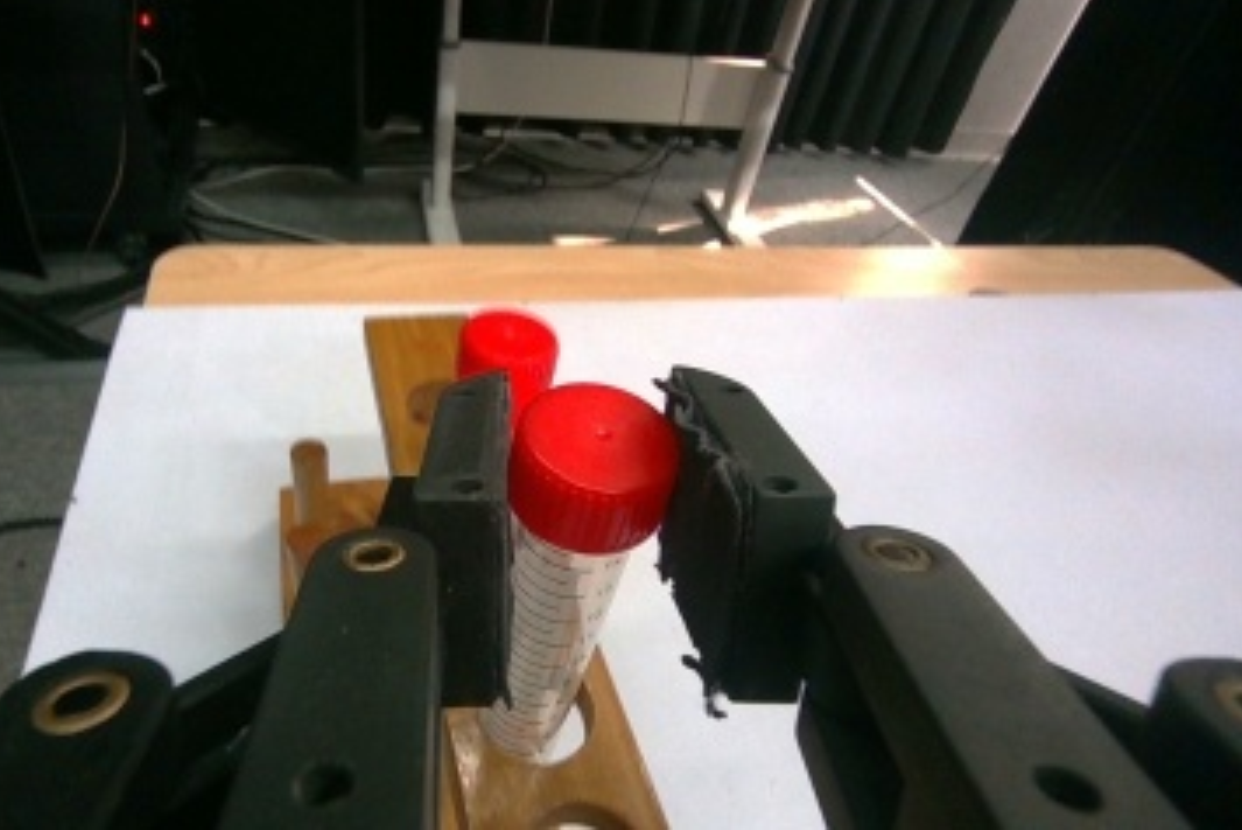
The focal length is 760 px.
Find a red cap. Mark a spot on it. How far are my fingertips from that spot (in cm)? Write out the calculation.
Where the fingertips would meet: at (582, 461), depth ≈ 11.4 cm
Red cap: at (593, 464), depth ≈ 8.5 cm
Forward = object depth - fingertip depth = 8.5 - 11.4 = -2.9 cm
Right of the fingertips ≈ -0.1 cm
Down from the fingertips ≈ -0.2 cm
Total distance = √(forward² + right² + down²) = √((-2.9)² + (-0.1)² + (-0.2)²) = 2.9 cm
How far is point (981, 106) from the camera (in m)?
2.45
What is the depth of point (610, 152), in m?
2.19
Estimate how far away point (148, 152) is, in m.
1.31
